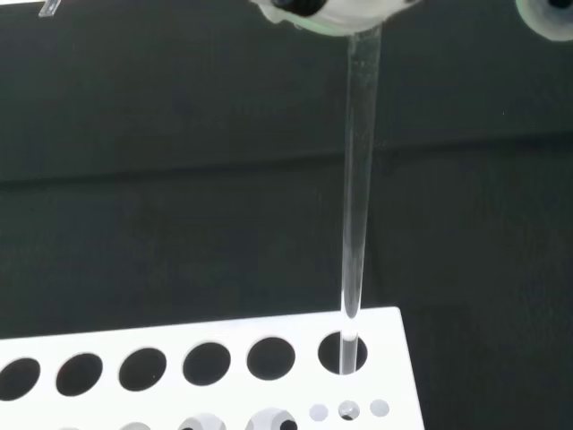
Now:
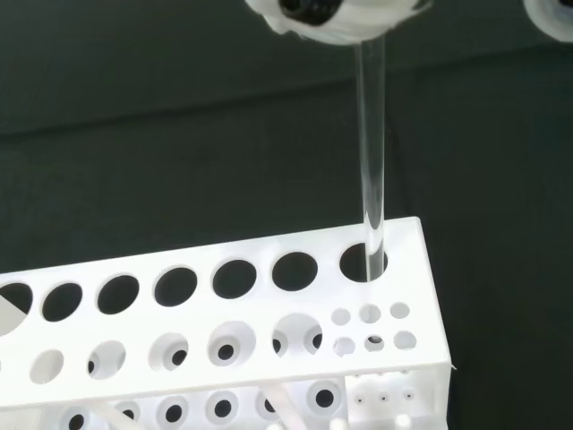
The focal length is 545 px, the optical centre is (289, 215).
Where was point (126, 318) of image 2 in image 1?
[87, 401]
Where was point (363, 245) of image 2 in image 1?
[339, 333]
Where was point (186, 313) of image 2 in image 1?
[153, 399]
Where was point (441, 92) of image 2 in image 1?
[413, 175]
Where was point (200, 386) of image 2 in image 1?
out of view
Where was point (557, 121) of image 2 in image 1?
[522, 212]
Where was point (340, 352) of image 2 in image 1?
out of view
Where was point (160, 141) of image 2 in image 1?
[130, 202]
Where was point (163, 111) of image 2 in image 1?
[135, 172]
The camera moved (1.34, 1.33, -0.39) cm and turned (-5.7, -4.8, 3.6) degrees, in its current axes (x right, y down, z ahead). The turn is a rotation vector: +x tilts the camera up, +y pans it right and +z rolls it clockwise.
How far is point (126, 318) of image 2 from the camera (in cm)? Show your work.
Same point in image 1: (87, 401)
Lens distortion: small
Without the rotation = (87, 401) rotated by (5.7, 4.8, -3.6) degrees = (152, 349)
Shift in y = 349 - 318 = 31 px
Pixels from centre = 349 - 215 = 134 px
Depth = (focal length · move down - pixels from centre · move ahead) / shift = (545 · 1.33 - 134 · (-0.39)) / 31 = (724.85 - (-52.26)) / 31 = 777.11 / 31 = 25.1 cm
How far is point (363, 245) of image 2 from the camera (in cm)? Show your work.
Same point in image 1: (339, 333)
Lens distortion: small
Without the rotation = (339, 333) rotated by (5.7, 4.8, -3.6) degrees = (390, 274)
Shift in y = 274 - 245 = 29 px
Pixels from centre = 274 - 215 = 59 px
Depth = (focal length · move down - pixels from centre · move ahead) / shift = (545 · 1.33 - 59 · (-0.39)) / 29 = (724.85 - (-23.01)) / 29 = 747.86 / 29 = 25.8 cm
